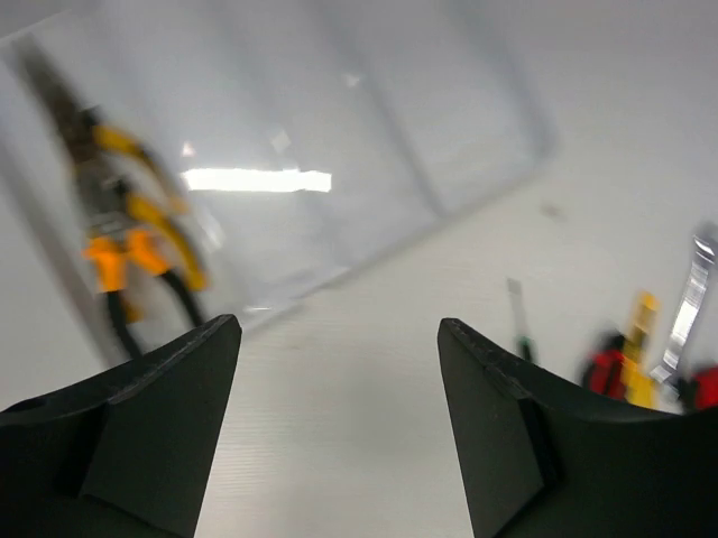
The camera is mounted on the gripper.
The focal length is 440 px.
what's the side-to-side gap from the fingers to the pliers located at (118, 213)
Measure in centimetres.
About 15.9 cm to the left.
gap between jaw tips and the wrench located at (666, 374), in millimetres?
My estimate: 352 mm.
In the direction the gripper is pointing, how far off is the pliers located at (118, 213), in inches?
5.6 in.
